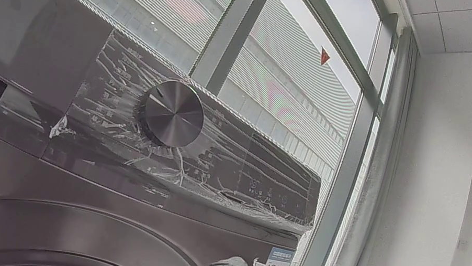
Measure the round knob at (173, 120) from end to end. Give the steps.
Physical size ≈ 5.8 cm
Edges: (173, 80), (173, 147)
Size in the image = 147 − 80 = 67 px
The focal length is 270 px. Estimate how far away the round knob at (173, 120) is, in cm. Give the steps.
Depth = focal length × physical size / size in the image = 270 × 5.8 / 67 = 23.4 cm
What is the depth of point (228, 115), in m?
0.29
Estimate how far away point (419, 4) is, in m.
2.15
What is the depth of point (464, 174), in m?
1.90
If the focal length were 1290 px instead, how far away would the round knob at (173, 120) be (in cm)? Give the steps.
Depth = focal length × physical size / size in the image = 1290 × 5.8 / 67 = 111.7 cm
